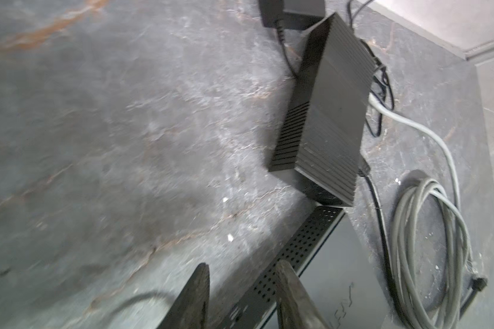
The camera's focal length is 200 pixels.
Find: distance between gripper tips and the switch at (337, 271).

Something like 9.4 cm.

